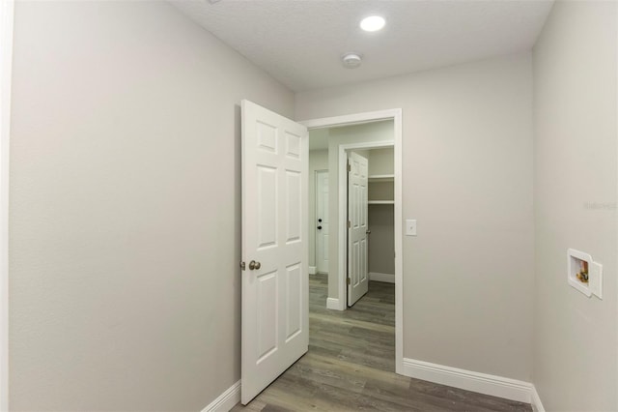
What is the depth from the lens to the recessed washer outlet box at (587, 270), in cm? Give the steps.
Edges: (568, 248), (601, 298)
Actual span parallel to the image plane ≈ 24.7 cm
Apparent span = sqrt((601 - 568)^2 + (298 - 248)^2) = 60 px
Focal length ≈ 300 px
Distance from the camera = focal length * actual span / apparent span = 300 * 24.7 / 60 = 123.5 cm
